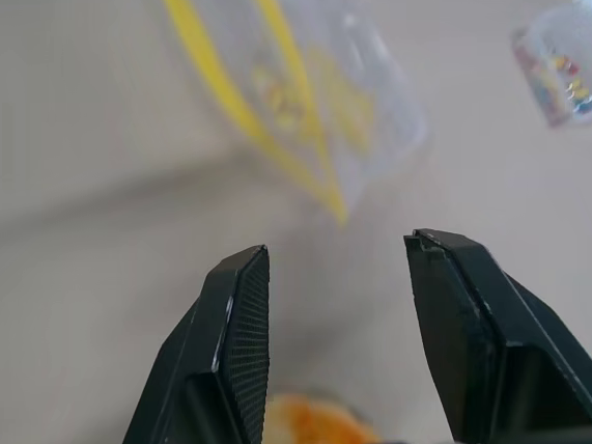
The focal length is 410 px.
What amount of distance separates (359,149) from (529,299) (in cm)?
15.8

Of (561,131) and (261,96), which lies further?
(561,131)

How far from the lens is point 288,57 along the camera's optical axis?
0.22 metres

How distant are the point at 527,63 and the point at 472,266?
1.082 feet

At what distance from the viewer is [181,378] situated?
0.205 feet

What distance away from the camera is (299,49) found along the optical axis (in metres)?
0.22

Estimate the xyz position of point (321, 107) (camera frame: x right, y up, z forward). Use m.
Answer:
(0.014, 0.060, 0.215)

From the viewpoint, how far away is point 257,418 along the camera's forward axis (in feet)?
0.26

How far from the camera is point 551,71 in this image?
33.2 centimetres

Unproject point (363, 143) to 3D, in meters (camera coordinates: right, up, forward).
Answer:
(0.036, 0.042, 0.218)

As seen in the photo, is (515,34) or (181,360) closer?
(181,360)

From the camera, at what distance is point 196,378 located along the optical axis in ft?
0.21

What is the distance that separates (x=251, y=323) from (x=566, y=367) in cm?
5.2

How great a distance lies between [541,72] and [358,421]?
12.71 inches

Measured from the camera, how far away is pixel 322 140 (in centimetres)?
20.8

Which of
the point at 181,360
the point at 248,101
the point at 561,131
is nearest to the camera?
the point at 181,360

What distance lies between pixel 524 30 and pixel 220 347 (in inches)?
15.50

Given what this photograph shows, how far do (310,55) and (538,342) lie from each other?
0.20 metres

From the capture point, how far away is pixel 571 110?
0.33 m

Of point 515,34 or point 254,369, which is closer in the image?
point 254,369

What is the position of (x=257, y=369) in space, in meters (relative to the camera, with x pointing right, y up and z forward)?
(-0.007, -0.029, 0.081)

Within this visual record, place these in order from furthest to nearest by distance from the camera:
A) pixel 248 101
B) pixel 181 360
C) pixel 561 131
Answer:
pixel 561 131
pixel 248 101
pixel 181 360

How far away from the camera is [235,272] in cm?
8.0
